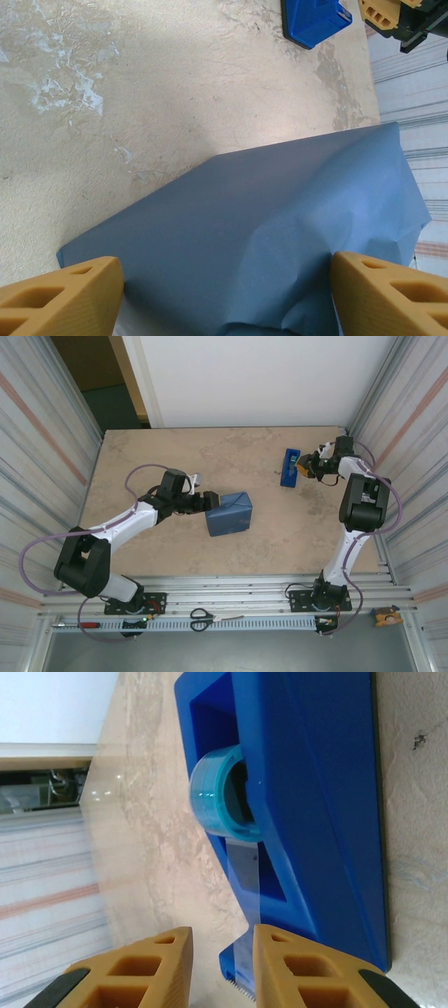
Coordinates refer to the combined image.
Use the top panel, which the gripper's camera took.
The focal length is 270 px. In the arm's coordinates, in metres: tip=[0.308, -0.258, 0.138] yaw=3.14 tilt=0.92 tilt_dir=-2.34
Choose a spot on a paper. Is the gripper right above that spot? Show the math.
Paper: pixel (266, 231)
Where the gripper would land: (223, 265)
Error right in the image ≈ 0.003 m
Error up in the image ≈ 0.012 m
Image right, in the arm's axes = (cos(yaw), sin(yaw)) = (cos(3.14), sin(3.14)) = (-1.000, 0.002)
Image up, in the arm's axes = (-sin(yaw), cos(yaw)) = (-0.002, -1.000)
Move = error right × image right + error up × image up = 0.003 × (-1.000, 0.002) + 0.012 × (-0.002, -1.000) = (-0.003, -0.012) m
Goal = tip + move = (0.308, -0.258) + (-0.003, -0.012) = (0.305, -0.270) m
Distance to move = √((-0.003)² + (-0.012)²) = 0.012 m
Lined up (within 0.02 m)? 0.012 < 0.02, so yes
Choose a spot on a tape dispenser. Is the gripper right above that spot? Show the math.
Tape dispenser: pixel (315, 17)
Where the gripper would land: (223, 265)
Error right in the image ≈ 0.212 m
Error up in the image ≈ 0.244 m
Image right, in the arm's axes = (cos(yaw), sin(yaw)) = (cos(3.14), sin(3.14)) = (-1.000, 0.002)
Image up, in the arm's axes = (-sin(yaw), cos(yaw)) = (-0.002, -1.000)
Move = error right × image right + error up × image up = 0.212 × (-1.000, 0.002) + 0.244 × (-0.002, -1.000) = (-0.212, -0.244) m
Goal = tip + move = (0.308, -0.258) + (-0.212, -0.244) = (0.096, -0.502) m
Distance to move = √((-0.212)² + (-0.244)²) = 0.323 m
Lined up (within 0.02 m)? 0.323 ≥ 0.02, so no
